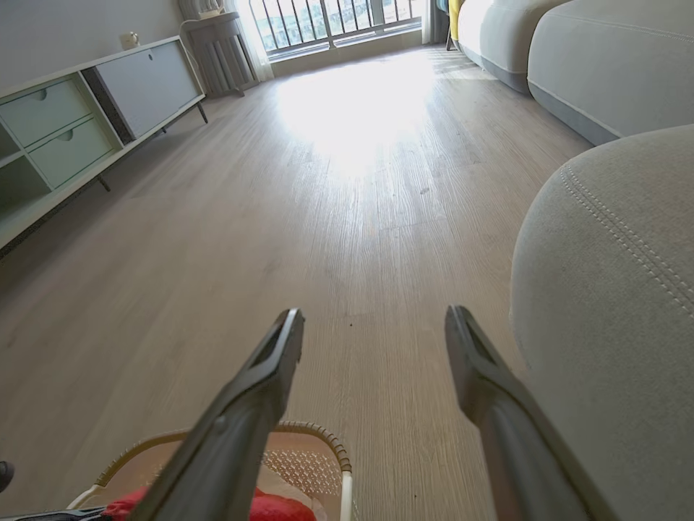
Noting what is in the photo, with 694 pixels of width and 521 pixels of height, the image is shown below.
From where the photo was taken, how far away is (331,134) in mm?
1572

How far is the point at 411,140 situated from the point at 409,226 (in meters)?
0.565

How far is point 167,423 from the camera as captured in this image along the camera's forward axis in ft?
2.023

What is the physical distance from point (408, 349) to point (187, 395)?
404 mm

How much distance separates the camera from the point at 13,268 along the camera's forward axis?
126.8 centimetres

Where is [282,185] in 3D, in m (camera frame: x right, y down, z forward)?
(-0.226, -0.265, 1.265)

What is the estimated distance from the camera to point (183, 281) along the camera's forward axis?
0.949m

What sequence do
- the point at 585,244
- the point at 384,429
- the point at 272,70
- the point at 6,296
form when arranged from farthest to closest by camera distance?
the point at 272,70, the point at 6,296, the point at 384,429, the point at 585,244

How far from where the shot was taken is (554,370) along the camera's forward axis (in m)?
0.323

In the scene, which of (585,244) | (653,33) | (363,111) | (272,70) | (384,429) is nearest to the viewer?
(585,244)

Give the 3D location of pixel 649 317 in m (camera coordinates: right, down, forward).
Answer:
(0.184, 0.035, 0.200)

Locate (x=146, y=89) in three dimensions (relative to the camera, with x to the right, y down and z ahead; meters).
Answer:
(-0.929, -0.795, 1.676)

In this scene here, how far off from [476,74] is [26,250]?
7.027 feet

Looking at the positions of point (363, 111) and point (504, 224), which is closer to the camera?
point (504, 224)

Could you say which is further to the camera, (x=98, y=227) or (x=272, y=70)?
(x=272, y=70)

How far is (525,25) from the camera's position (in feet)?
3.976

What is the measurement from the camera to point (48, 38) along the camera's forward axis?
1534 millimetres

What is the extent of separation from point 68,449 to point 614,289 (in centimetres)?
83.4

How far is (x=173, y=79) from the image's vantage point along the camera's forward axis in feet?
6.208

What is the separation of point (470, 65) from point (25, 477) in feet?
7.885

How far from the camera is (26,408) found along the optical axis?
73.1 cm

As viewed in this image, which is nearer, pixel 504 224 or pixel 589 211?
pixel 589 211

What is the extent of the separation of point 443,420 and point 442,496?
9.7 cm
